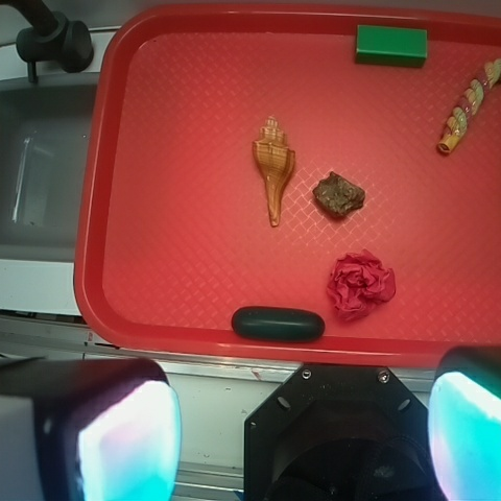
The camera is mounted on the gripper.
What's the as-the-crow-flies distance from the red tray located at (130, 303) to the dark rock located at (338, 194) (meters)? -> 0.196
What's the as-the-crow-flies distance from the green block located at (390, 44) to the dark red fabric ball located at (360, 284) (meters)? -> 0.213
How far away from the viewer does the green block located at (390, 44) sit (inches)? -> 11.5
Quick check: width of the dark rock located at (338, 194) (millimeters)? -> 39
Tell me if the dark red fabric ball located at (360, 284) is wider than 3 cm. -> Yes
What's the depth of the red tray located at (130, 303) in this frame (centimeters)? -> 28.9
